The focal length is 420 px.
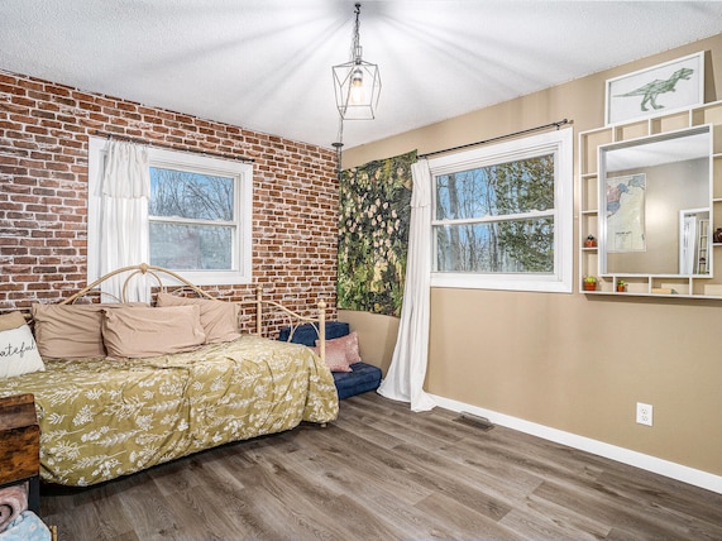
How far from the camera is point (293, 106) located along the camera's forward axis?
3456 mm

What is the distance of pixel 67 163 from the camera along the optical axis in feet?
9.93

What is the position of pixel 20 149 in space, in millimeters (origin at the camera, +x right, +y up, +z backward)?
(-2356, 836, -2835)

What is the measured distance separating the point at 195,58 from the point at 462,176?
2318 millimetres

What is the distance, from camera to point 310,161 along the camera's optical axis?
14.9 ft

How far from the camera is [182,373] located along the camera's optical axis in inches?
101

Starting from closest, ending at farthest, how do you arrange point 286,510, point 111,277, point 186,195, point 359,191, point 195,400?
point 286,510 < point 195,400 < point 111,277 < point 186,195 < point 359,191

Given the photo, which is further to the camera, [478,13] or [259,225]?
[259,225]

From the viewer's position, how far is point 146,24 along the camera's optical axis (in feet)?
7.50

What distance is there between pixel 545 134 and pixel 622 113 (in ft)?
1.64

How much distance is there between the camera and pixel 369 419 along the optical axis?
3449mm

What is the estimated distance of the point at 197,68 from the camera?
2.80m

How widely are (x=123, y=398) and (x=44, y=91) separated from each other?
229cm

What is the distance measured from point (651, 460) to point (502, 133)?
2461 mm

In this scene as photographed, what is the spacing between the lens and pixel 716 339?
2.45 m

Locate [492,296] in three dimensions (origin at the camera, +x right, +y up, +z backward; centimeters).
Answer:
(106, -21, -345)

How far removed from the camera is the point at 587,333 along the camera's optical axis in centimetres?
293

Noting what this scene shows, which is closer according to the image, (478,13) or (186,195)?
(478,13)

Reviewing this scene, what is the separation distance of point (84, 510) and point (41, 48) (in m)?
2.66

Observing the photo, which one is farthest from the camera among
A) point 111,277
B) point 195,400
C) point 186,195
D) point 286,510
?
point 186,195

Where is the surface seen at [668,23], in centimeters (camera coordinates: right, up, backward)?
(166, 133, -235)

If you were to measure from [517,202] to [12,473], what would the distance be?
3.40 meters

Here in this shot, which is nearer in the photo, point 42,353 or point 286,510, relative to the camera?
point 286,510
